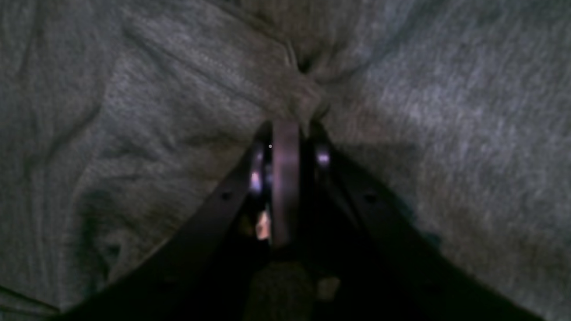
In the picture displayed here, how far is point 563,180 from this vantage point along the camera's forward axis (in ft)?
0.309

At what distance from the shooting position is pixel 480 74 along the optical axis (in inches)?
3.81

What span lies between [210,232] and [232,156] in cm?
6.0

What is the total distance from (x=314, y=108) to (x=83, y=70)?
0.337 feet

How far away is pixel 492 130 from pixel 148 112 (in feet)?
0.416

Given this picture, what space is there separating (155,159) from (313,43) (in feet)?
0.267

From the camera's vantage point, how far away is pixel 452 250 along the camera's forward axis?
107 millimetres

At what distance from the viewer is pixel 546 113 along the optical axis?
93 mm

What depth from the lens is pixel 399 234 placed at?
0.069 m

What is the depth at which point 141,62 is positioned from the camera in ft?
0.433

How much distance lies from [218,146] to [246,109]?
0.063 ft

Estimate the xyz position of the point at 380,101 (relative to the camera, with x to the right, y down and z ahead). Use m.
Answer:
(0.032, -0.020, 0.107)

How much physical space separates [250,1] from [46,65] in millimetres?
101

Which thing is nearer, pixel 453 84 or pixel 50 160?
pixel 453 84

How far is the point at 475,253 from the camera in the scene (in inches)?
4.15

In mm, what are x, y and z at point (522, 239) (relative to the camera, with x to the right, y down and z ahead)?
(78, 26, 100)

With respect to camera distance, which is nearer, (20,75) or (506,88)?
(506,88)

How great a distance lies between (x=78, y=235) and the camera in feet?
0.527

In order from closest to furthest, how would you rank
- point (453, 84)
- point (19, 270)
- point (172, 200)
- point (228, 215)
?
point (228, 215) → point (453, 84) → point (172, 200) → point (19, 270)

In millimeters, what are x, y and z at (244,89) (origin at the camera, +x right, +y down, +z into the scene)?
(-15, -26, 121)

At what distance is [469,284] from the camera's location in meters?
0.055

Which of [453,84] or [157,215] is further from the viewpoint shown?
[157,215]

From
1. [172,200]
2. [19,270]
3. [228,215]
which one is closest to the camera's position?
[228,215]
